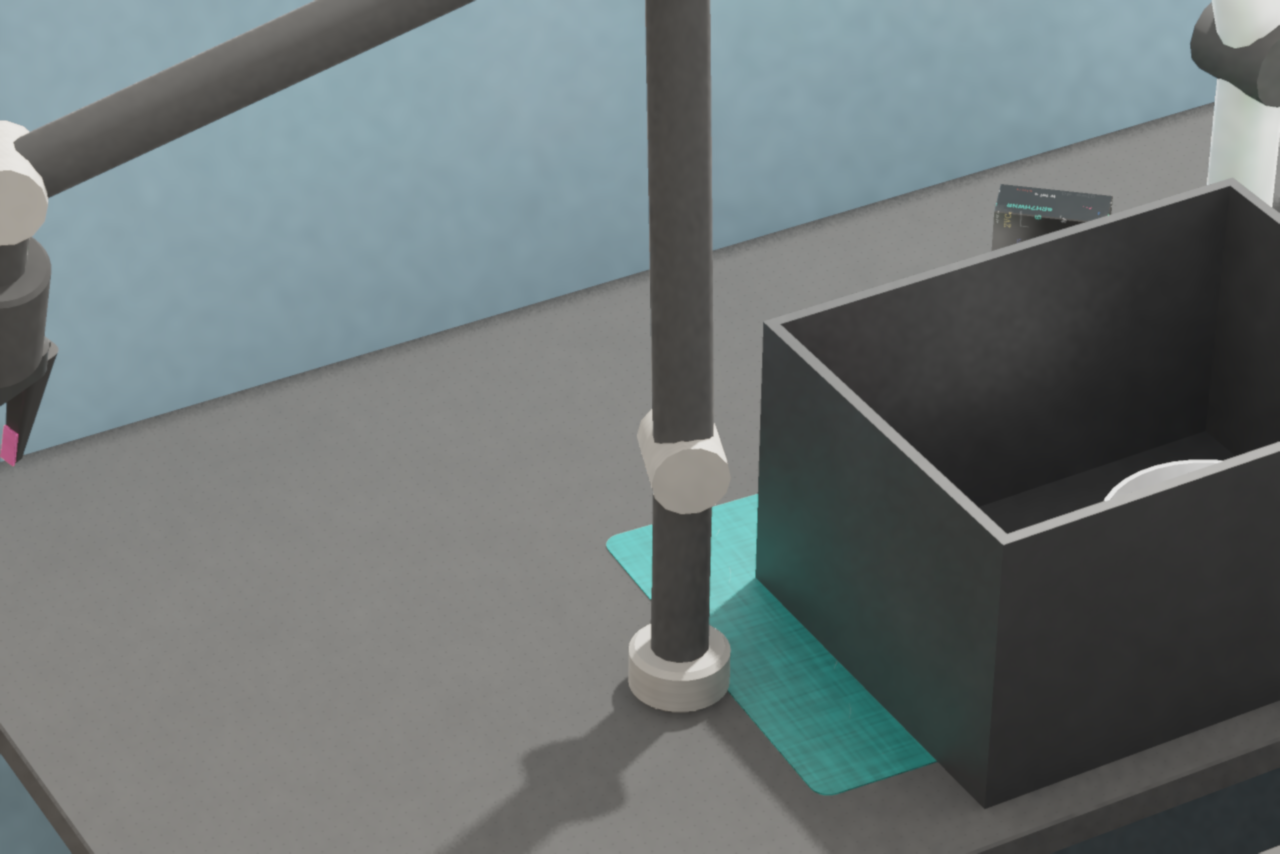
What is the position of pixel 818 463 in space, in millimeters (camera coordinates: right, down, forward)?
(123, 25, 3062)

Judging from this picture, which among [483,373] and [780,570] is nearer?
[780,570]

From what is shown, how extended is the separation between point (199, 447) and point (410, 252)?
9.00 inches

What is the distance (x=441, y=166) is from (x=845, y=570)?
521 mm

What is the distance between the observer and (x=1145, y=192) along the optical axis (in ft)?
11.968

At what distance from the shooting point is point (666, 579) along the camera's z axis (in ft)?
9.914

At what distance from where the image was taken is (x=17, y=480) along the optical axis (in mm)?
3292

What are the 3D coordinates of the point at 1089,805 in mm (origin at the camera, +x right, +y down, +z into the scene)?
(303, 255, 2994)

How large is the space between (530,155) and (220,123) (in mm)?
277

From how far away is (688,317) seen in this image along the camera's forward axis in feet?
9.508

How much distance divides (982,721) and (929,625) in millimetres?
77

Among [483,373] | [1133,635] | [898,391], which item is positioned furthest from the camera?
[483,373]

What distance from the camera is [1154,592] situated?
2962mm

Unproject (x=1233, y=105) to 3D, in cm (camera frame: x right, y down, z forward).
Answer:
(46.5, -25.2, 348.2)

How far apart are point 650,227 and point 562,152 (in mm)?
571

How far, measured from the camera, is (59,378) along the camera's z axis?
3301mm

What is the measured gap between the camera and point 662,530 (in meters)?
3.002

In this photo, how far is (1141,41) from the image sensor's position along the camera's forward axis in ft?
12.109

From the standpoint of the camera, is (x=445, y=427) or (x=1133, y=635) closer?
(x=1133, y=635)

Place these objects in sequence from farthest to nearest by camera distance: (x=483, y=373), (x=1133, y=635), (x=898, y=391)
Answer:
(x=483, y=373)
(x=898, y=391)
(x=1133, y=635)

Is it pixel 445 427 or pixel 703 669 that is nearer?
pixel 703 669

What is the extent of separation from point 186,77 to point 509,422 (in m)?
0.726

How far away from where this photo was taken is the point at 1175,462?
10.535 feet
